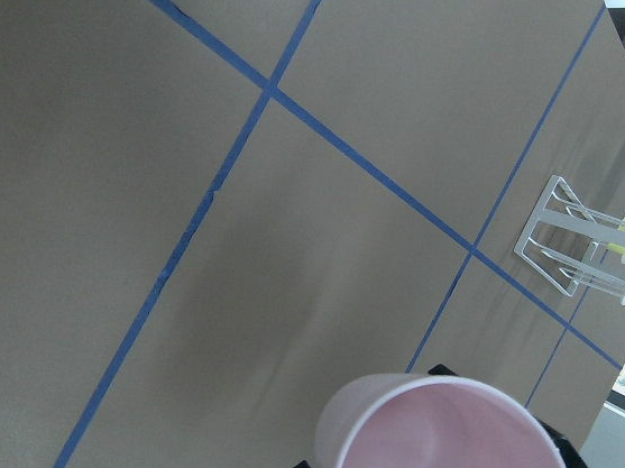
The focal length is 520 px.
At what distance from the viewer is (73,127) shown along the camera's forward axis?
376 millimetres

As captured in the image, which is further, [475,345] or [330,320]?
[475,345]

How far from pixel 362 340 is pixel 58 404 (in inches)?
13.27

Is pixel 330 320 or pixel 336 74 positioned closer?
pixel 336 74

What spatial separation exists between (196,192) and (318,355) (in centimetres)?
24.9

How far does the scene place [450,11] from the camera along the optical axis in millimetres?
560

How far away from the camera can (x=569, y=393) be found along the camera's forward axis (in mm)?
1077

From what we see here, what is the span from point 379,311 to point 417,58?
29.3 cm

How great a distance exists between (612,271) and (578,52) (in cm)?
38.2

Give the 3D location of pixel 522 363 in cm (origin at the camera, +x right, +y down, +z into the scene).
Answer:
(36.9, 22.7, 90.6)

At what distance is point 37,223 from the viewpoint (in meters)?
0.379

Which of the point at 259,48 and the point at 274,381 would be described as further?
the point at 274,381

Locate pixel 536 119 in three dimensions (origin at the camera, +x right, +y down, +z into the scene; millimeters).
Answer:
(309, -158, 714)

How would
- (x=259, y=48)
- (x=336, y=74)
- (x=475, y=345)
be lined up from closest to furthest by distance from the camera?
(x=259, y=48) < (x=336, y=74) < (x=475, y=345)

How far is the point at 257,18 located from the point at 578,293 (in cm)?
81.0

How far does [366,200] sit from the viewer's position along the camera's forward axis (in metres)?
0.568

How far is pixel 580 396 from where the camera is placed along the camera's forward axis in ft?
3.686

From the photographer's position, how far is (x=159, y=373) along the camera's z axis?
1.558 ft

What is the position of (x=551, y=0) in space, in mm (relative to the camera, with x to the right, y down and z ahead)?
(303, -296, 658)

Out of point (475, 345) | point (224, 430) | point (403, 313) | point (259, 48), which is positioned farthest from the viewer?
point (475, 345)

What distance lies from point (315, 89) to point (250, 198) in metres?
0.118

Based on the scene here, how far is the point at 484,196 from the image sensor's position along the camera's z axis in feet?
2.276

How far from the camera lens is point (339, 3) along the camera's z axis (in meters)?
0.476
